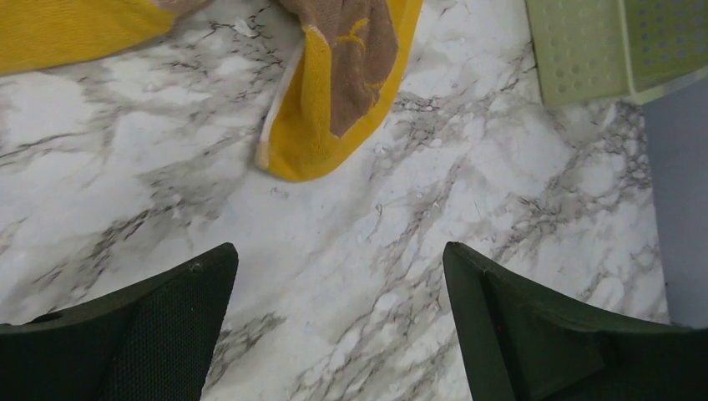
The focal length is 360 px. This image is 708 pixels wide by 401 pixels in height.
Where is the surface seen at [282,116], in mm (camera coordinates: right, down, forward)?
(-47, -55, 226)

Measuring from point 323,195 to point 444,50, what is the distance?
0.166 metres

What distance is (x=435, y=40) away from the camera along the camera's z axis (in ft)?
0.979

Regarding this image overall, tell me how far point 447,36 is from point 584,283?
33.6 centimetres

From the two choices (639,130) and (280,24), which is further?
(639,130)

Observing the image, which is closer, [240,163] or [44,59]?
[44,59]

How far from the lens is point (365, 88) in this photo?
0.253m

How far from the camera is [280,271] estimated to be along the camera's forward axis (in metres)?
0.238

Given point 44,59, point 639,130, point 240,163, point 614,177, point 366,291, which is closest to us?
point 44,59

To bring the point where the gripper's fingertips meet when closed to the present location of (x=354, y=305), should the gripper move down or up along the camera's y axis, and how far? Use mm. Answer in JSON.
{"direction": "down", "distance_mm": 56}

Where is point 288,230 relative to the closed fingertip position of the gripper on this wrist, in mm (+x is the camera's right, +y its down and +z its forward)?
(-38, -1, 90)

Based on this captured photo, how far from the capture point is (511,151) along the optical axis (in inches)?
13.91

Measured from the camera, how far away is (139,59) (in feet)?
0.633

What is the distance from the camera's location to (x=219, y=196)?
0.710 feet

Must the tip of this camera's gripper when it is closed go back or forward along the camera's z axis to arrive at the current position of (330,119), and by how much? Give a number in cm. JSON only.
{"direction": "forward", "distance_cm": 7.1}

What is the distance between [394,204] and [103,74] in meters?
0.199

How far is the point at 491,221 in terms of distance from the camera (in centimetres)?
34.3

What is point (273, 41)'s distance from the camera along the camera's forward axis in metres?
0.230

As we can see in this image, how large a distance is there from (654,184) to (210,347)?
2.121 feet

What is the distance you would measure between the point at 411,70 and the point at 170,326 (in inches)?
10.00

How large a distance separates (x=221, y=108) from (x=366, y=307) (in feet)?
0.562

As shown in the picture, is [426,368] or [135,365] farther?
[426,368]

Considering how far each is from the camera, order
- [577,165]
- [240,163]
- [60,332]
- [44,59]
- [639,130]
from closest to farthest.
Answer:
[60,332] → [44,59] → [240,163] → [577,165] → [639,130]

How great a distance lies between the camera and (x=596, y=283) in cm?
45.0

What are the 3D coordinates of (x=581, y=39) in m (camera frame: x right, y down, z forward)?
(0.201, -0.148, 0.321)

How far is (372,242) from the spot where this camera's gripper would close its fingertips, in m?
0.127

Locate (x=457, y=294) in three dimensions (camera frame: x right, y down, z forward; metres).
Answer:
(0.037, 0.032, 0.131)
